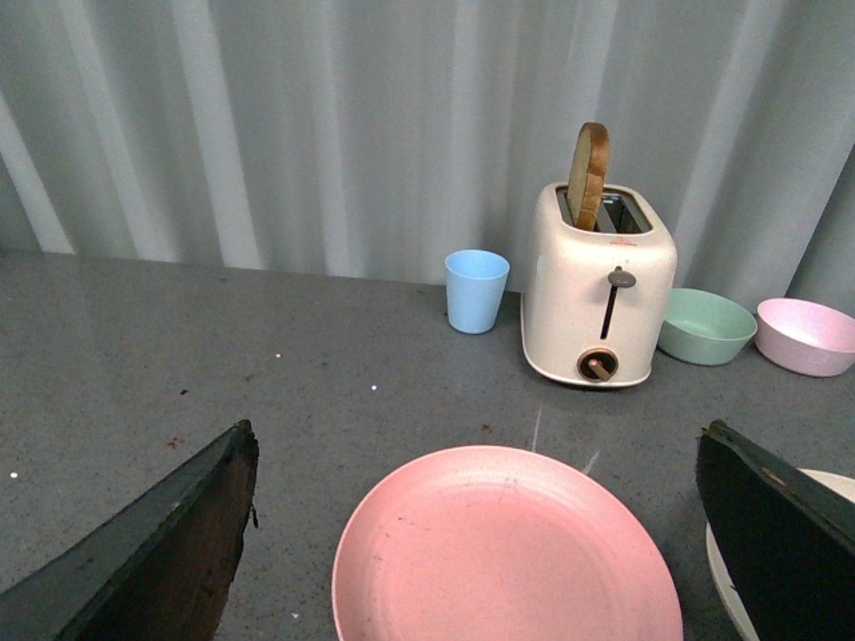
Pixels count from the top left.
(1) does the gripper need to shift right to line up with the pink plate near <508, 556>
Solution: Yes
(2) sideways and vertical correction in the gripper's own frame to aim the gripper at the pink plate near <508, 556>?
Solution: Right: 2.0 in and down: 10.7 in
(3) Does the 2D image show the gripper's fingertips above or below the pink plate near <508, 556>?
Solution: Above
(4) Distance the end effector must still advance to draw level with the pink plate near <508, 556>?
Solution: 7.0 in
